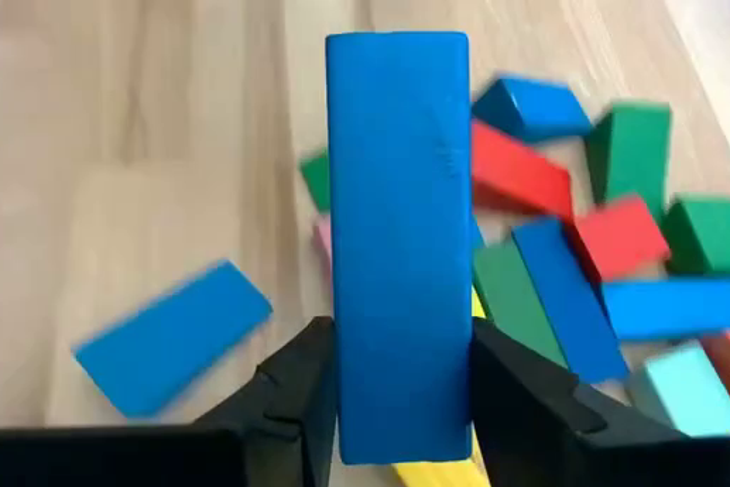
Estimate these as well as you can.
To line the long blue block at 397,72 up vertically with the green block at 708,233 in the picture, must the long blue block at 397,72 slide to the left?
no

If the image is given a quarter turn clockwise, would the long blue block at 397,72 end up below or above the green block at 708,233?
above

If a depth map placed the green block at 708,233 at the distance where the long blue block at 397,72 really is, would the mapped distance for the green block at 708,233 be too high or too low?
too low

